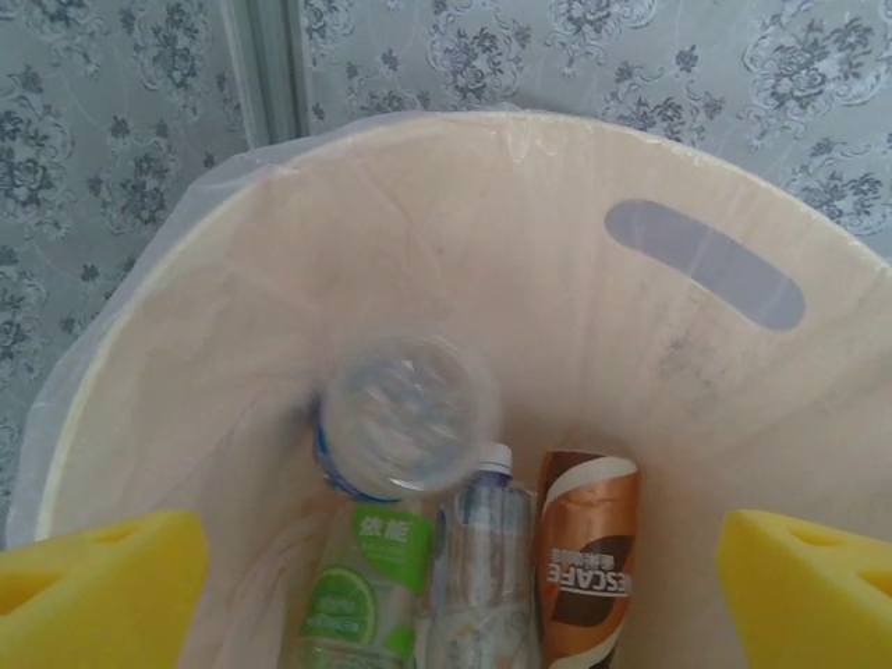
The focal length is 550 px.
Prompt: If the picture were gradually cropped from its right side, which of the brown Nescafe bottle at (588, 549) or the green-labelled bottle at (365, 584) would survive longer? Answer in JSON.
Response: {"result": "the green-labelled bottle"}

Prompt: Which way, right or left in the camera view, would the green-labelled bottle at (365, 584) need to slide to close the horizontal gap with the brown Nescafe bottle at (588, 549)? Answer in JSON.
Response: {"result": "right"}

